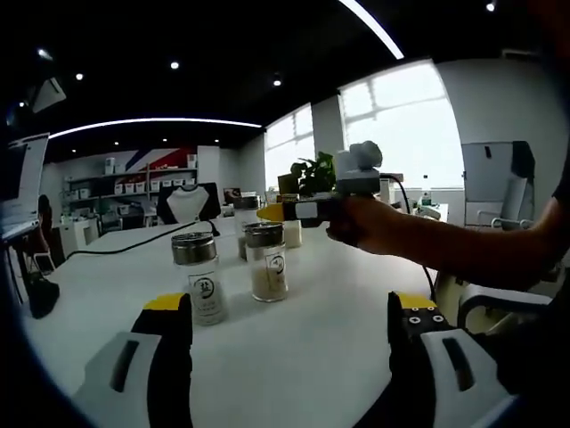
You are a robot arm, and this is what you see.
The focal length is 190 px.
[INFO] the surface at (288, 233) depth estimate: 42.4 centimetres
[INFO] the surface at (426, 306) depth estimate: 7.5 centimetres
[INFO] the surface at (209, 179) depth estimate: 474.2 centimetres
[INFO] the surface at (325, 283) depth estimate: 23.9 centimetres
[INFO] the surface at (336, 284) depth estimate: 23.1 centimetres
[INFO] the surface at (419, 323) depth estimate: 6.3 centimetres
